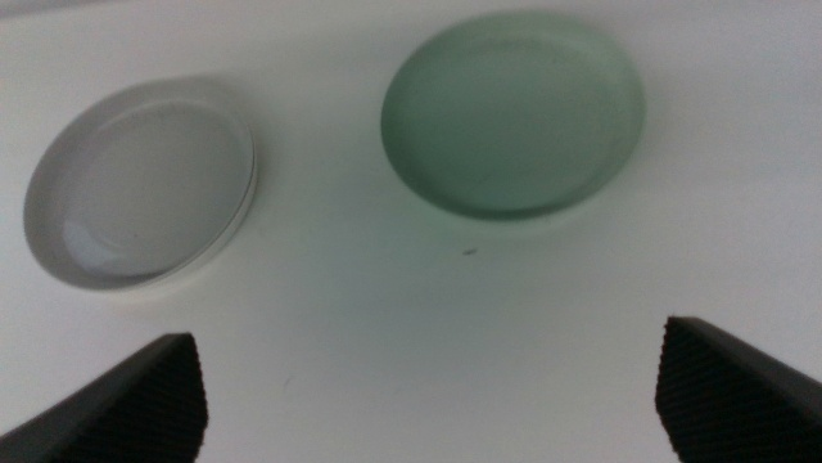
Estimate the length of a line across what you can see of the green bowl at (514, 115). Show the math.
Physical size ≈ 19.0 cm
Edge pixels: (380, 116), (645, 116)
Size in the image = 645 − 380 = 265 px
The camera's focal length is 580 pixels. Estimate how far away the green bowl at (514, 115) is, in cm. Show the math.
Depth = focal length × physical size ÷ size in the image = 580 × 19.0 ÷ 265 = 41.6 cm
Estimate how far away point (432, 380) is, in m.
0.359
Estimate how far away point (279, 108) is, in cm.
48.6
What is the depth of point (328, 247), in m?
0.418
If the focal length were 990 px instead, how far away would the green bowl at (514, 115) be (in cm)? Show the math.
Depth = focal length × physical size ÷ size in the image = 990 × 19.0 ÷ 265 = 71.0 cm
